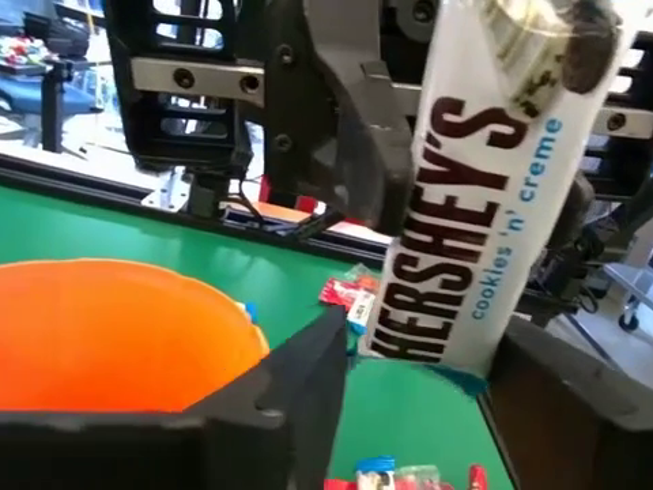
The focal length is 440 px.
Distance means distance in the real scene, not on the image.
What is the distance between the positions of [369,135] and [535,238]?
39 mm

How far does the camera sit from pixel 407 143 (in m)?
0.085

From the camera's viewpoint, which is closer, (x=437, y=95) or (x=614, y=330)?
(x=437, y=95)

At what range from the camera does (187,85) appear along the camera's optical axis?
13.9cm

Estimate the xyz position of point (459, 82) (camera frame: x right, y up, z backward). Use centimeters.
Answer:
(2.0, 2.5, -6.6)

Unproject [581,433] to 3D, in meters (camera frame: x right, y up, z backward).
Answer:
(0.035, -0.026, -0.057)

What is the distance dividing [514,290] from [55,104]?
2289 millimetres

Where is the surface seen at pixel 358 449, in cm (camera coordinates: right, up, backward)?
(2.7, -17.2, -36.6)

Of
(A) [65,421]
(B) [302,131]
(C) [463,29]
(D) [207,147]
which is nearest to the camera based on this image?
(A) [65,421]

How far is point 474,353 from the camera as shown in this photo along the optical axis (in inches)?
3.35

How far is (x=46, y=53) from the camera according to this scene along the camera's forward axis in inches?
71.10

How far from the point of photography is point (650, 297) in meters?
2.326

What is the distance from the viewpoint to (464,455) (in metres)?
0.387

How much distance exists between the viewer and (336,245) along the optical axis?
690mm

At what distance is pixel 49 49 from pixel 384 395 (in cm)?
204.7

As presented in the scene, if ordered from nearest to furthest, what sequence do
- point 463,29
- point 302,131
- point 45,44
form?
point 463,29 → point 302,131 → point 45,44

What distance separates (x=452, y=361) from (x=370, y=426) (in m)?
0.337

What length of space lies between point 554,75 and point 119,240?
0.591 m

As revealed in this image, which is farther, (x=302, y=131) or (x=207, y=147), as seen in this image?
(x=207, y=147)

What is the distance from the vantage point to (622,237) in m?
0.641

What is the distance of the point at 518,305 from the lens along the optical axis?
0.717 m

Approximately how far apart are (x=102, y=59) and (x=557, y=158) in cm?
257.0
